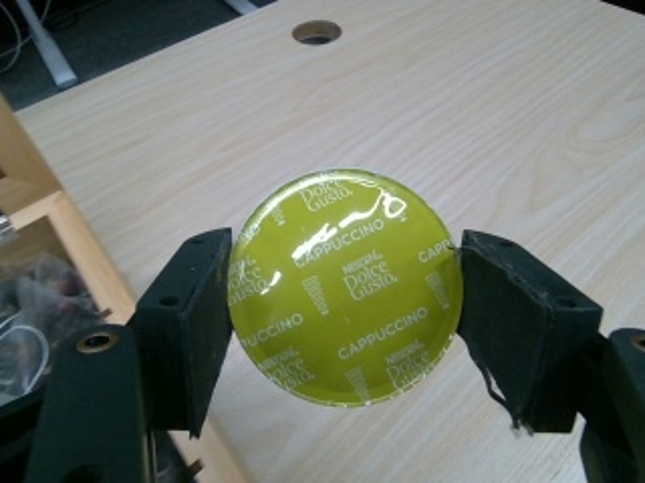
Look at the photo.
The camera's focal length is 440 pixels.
Could you check which is nearer to the camera, pixel column 496, row 23 or pixel column 69, row 184? Pixel column 69, row 184.
Compute the depth difference, pixel column 537, row 441 minus pixel column 119, row 296. Answer in m. Around 0.033 m.
Looking at this photo, what's the depth of pixel column 293, row 141? Answer in m. Around 0.337 m.
How far do you reckon pixel column 119, row 296 is from pixel column 537, row 441? Answer in m. Around 0.196 m.
How far is pixel column 367, row 113 from where the picture was taken? Answer in m. Around 0.356 m.
Please tell me the depth of pixel column 506, row 455 as seen from the camera. Answer in m. Around 0.201 m.
Judging from the image, how far is pixel column 293, row 141 from pixel column 367, row 113? Answer in m. Around 0.067 m.
